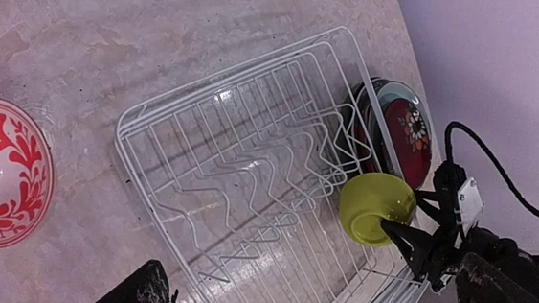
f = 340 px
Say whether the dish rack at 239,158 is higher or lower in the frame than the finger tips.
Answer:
Higher.
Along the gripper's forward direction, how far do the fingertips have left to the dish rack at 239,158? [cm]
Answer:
28.1 cm.
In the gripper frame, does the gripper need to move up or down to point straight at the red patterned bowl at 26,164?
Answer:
Down.
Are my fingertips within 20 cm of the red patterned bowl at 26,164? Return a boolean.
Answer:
False
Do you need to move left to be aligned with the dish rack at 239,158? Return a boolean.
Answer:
True
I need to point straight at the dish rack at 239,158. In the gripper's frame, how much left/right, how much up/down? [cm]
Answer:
8.3 cm to the left; 14.5 cm down.
